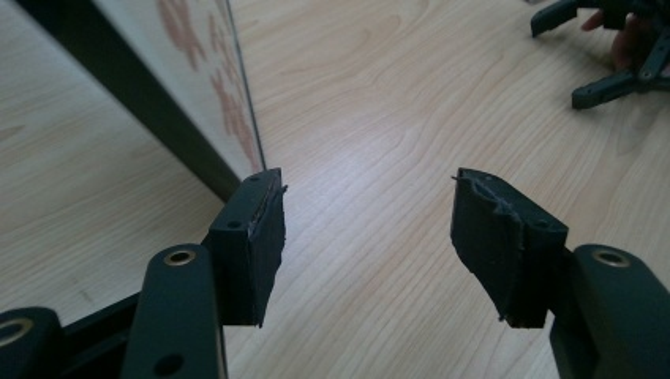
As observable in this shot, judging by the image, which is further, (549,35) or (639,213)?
(549,35)

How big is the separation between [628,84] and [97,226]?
0.381m

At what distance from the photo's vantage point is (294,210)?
7.98 inches

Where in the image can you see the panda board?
(198, 95)

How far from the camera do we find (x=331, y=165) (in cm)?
22.3

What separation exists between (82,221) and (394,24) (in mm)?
284

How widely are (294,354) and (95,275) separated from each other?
104mm

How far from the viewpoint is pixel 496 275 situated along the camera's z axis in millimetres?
80

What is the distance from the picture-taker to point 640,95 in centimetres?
33.1

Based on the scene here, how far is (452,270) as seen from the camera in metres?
0.203

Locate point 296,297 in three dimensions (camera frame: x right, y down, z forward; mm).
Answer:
(-20, 56, 179)

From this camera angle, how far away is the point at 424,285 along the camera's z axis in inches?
7.69

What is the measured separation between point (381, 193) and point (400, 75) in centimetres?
11.5

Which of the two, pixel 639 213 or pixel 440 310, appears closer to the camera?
pixel 440 310

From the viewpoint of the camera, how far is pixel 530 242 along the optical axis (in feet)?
0.230

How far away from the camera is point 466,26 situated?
33.3 centimetres

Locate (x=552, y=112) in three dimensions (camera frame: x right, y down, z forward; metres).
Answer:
(0.187, -0.066, 0.294)

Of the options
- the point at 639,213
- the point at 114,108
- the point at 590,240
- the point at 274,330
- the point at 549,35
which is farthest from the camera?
the point at 549,35
